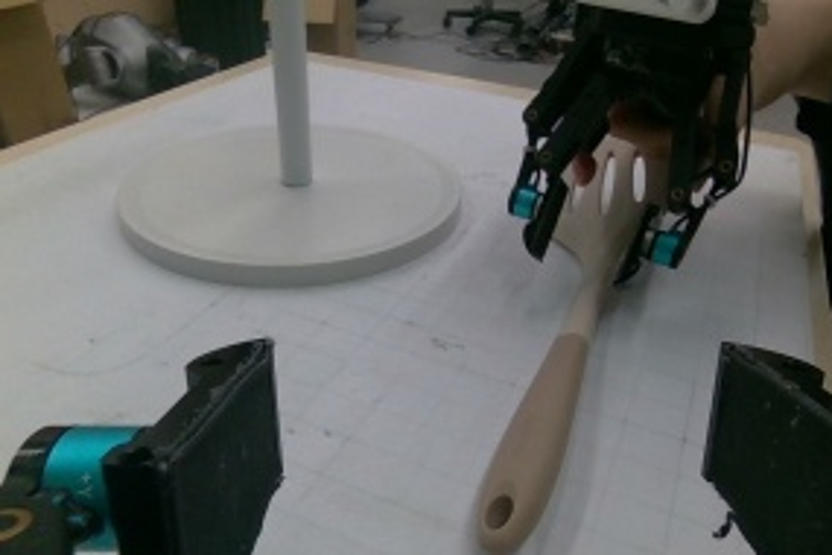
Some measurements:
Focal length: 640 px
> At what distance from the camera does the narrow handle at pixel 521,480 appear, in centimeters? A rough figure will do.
21
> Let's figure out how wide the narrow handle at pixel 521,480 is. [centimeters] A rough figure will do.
2
